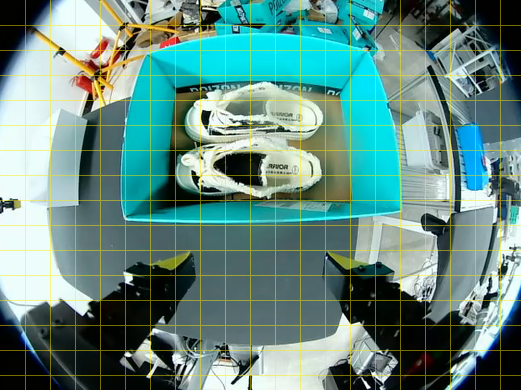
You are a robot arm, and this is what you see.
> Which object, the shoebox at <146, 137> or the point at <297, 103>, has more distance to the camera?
The point at <297, 103>.
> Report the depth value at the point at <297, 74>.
28.4 cm.
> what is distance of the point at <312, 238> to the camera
35.0 cm.
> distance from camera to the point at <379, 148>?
23.4 cm.
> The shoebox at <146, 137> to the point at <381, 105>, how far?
39.3 cm.
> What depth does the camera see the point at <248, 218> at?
20.6 cm.
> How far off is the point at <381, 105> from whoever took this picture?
20.8 cm.
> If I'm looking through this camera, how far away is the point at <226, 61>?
24.9 cm.
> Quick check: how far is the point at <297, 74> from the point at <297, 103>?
6.3 cm.
